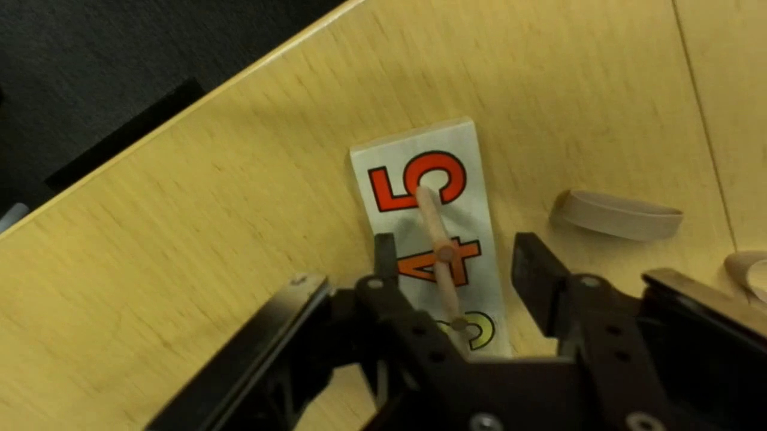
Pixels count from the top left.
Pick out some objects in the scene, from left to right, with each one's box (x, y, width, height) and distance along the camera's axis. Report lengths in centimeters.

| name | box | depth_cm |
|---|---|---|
| white numbered board | [350, 119, 162, 238] | 18.9 |
| wooden peg | [415, 186, 42, 77] | 19.1 |
| wooden peg | [433, 261, 34, 69] | 20.4 |
| beige oval ring | [554, 190, 130, 51] | 19.9 |

